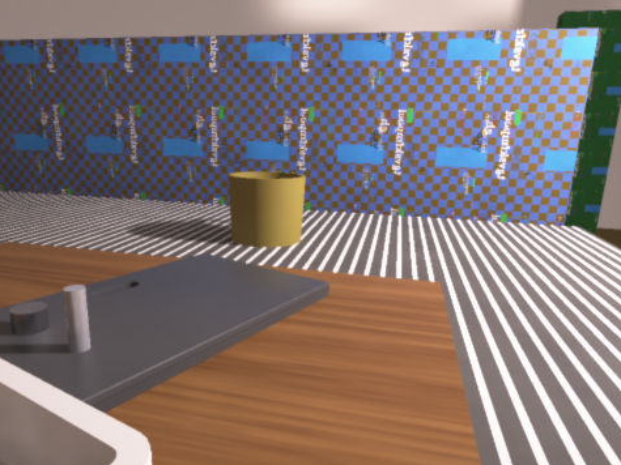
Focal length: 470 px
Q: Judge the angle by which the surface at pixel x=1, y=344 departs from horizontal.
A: Approx. 0 deg
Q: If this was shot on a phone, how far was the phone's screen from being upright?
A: Approx. 12 deg
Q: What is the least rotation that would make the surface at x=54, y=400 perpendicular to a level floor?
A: Approx. 90 deg
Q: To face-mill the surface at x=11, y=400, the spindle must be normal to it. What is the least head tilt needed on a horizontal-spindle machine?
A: Approx. 0 deg
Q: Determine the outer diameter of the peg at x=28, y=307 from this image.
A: Approx. 1.7 cm
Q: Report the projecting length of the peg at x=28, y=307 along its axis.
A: Approx. 1.1 cm
